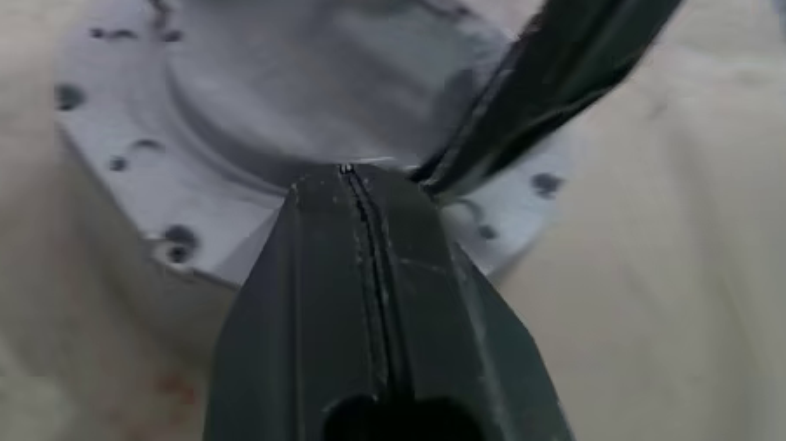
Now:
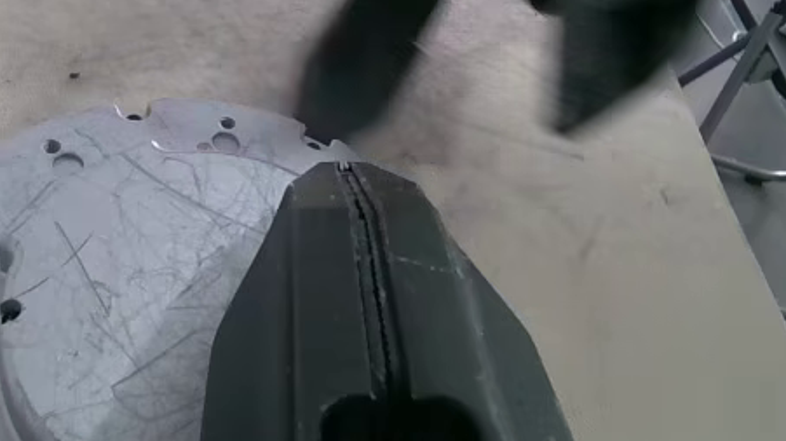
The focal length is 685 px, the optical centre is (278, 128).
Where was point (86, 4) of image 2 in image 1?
out of view
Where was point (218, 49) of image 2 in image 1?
out of view
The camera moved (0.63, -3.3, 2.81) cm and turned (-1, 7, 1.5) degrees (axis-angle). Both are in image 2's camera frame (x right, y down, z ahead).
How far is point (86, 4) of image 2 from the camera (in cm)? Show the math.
Same point in image 1: out of view, so can't triangulate
Depth by eye ≈ 17.6 cm
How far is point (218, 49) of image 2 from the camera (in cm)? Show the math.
Same point in image 1: out of view, so can't triangulate
Depth by eye ≈ 17.6 cm
